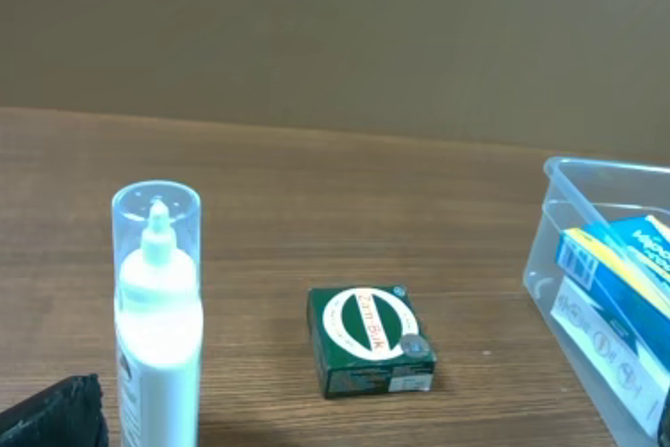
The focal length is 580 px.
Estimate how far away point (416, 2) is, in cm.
56.5
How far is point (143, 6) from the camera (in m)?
0.523
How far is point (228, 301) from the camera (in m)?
0.366
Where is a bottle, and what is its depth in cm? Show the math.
Pixel: (157, 209)
Endpoints: (116, 346), (200, 345)
Apparent size = √((200 - 116)² + (346 - 345)²) = 84 px
Actual size ≈ 2.9 cm
Depth = focal length · actual size / apparent size = 580 · 2.9 / 84 = 20.0 cm
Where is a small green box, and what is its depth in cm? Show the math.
Pixel: (375, 358)
Endpoints: (314, 344), (423, 336)
Apparent size = √((423 - 314)² + (344 - 336)²) = 109 px
Actual size ≈ 6.2 cm
Depth = focal length · actual size / apparent size = 580 · 6.2 / 109 = 33.0 cm
